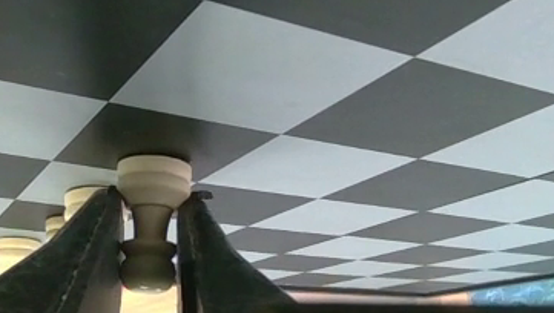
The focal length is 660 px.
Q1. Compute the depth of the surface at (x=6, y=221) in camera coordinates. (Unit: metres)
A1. 0.188 metres

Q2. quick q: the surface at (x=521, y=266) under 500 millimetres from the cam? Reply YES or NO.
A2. YES

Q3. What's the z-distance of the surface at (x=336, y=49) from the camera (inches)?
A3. 3.9 inches

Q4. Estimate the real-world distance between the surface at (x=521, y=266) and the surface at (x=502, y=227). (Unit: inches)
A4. 3.4 inches

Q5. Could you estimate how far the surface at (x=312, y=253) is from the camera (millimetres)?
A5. 255 millimetres

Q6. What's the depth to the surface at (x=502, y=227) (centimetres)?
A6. 22.2 centimetres

